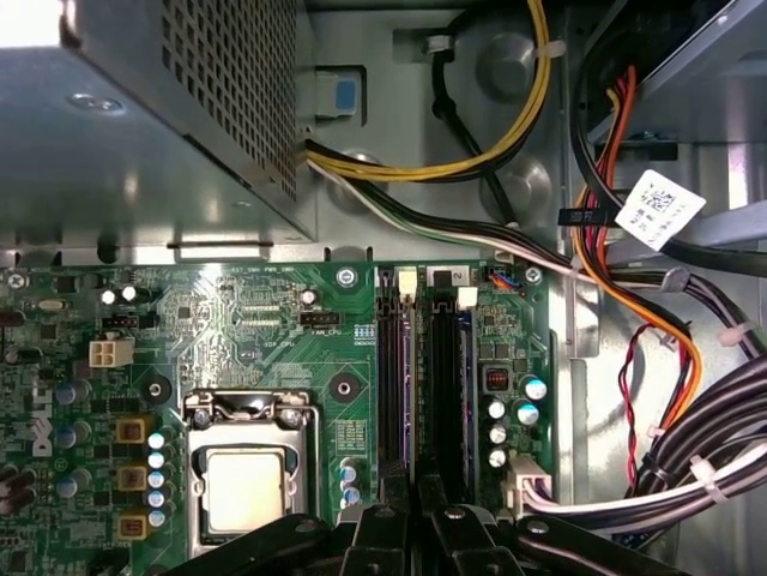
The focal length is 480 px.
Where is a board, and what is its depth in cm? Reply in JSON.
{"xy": [204, 324], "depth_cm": 18.8}
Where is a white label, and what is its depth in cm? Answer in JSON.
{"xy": [659, 209], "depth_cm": 10.5}
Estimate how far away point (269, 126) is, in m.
0.125
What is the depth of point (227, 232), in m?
0.168
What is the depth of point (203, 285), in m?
0.188
